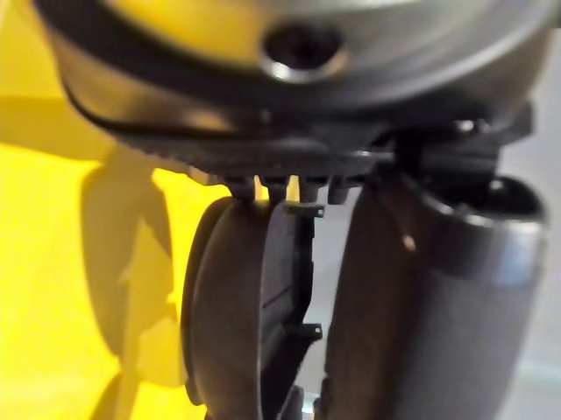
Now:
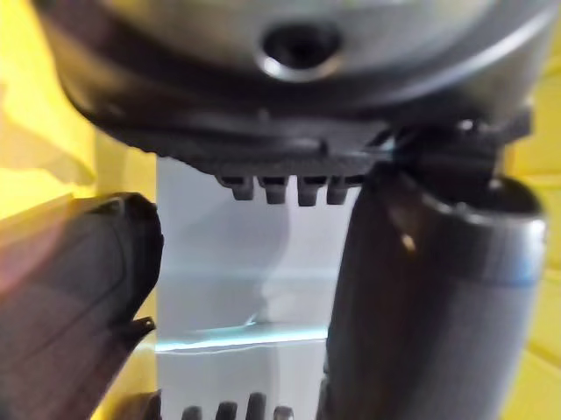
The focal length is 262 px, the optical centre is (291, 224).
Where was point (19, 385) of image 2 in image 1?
out of view
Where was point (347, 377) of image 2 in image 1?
on the gripper
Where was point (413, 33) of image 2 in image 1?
moved
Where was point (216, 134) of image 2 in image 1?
on the gripper
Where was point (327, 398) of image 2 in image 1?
on the gripper
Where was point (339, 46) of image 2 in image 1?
on the gripper
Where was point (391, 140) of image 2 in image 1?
on the gripper
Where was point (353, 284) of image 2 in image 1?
on the gripper
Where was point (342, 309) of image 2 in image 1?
on the gripper
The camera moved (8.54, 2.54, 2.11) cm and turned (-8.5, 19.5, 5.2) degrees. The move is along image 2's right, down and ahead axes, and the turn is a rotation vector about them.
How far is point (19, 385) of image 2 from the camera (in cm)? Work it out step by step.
In image 1: out of view, so can't triangulate
Estimated depth ≈ 6.2 cm
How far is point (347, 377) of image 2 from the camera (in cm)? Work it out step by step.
In image 1: it moves with the camera, so can't triangulate
Estimated depth ≈ 6.9 cm
